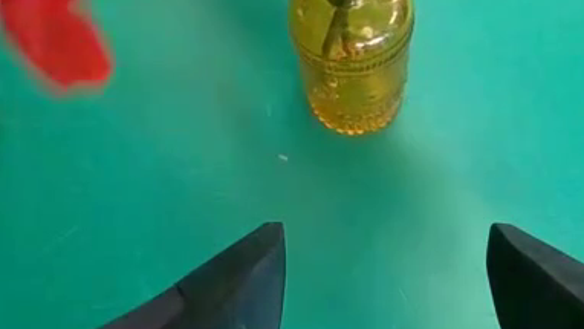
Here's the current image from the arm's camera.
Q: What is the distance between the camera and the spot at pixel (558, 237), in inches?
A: Maybe 10.8 in.
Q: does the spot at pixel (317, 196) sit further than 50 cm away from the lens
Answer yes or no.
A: no
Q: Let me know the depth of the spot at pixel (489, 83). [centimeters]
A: The camera is 31.7 cm from the spot at pixel (489, 83).
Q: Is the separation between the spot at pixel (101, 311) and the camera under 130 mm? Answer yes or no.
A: no
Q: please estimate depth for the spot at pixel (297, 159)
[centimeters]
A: It's roughly 32.1 cm from the lens.
